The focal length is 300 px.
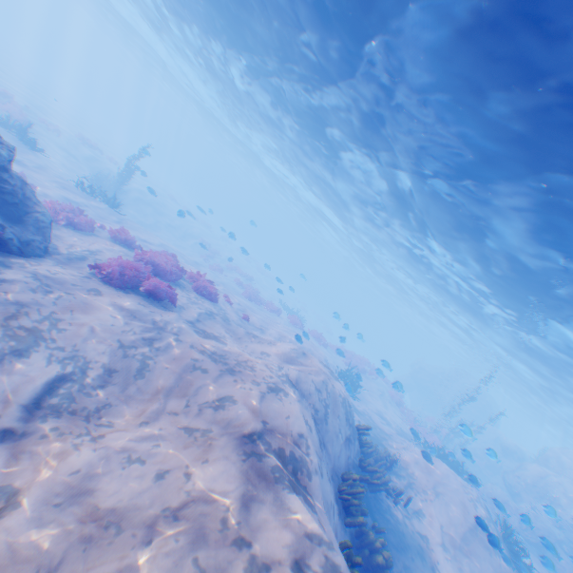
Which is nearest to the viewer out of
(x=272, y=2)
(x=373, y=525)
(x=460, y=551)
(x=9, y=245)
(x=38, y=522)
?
(x=38, y=522)

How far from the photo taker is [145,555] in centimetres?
308

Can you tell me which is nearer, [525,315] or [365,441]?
[365,441]

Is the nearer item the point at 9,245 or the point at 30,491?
the point at 30,491

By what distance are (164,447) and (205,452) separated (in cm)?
62

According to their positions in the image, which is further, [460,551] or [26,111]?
[26,111]

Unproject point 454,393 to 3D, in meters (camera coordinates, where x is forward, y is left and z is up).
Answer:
(41.61, -23.11, -14.75)

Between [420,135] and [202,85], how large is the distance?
30.3 m

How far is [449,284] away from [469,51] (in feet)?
68.2

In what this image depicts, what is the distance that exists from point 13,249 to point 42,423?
5419 mm

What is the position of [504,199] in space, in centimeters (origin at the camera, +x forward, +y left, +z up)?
(1192, -858, 344)

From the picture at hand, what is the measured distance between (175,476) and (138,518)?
2.12 feet

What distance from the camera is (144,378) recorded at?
6.11 metres

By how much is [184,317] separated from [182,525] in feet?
22.7

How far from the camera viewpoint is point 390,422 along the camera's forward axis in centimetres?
2075

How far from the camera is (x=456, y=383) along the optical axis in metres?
42.5

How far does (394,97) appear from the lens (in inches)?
467

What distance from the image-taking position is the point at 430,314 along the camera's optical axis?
43.3m

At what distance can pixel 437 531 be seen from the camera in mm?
11268

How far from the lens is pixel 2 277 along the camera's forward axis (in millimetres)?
6180

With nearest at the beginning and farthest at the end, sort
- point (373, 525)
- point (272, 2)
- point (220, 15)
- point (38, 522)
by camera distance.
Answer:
point (38, 522)
point (373, 525)
point (272, 2)
point (220, 15)

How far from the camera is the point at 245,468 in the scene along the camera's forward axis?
441cm

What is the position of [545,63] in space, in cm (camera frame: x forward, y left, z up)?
(703, -604, 519)
